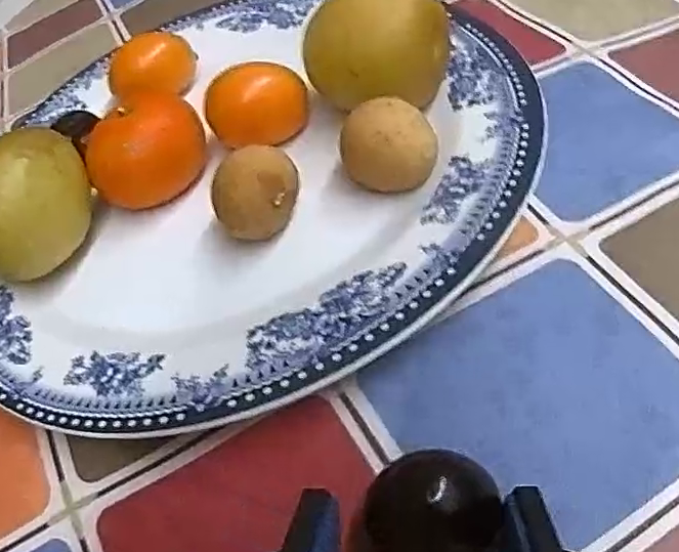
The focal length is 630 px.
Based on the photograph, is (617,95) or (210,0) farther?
(210,0)

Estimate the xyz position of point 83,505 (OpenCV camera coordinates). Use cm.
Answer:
(-6.7, 5.6, 14.5)

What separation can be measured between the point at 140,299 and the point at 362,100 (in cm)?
9.0

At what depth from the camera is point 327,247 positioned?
0.178 m

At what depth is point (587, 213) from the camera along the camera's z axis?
6.75 inches

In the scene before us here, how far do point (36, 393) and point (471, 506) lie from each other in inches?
4.58

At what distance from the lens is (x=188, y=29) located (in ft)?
0.900

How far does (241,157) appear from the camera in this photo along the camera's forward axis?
17.4cm

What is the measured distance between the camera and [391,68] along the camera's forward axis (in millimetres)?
184

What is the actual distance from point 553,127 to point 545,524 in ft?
0.466

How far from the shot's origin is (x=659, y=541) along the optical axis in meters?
0.111

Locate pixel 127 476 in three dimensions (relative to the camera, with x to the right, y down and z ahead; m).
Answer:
(-0.055, 0.049, 0.147)

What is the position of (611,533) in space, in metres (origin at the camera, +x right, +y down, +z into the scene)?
(0.056, 0.053, 0.115)

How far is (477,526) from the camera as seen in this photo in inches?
4.29

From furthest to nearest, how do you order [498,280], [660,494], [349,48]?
[349,48] → [498,280] → [660,494]

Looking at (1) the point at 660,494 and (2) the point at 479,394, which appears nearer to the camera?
(1) the point at 660,494

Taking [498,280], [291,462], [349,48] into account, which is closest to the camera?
[291,462]

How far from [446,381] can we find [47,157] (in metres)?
0.134

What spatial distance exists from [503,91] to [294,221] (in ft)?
0.258

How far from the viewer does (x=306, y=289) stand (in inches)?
6.56

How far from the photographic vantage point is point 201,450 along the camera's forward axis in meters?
0.148

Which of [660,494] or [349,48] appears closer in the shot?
[660,494]

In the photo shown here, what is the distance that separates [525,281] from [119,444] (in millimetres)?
115
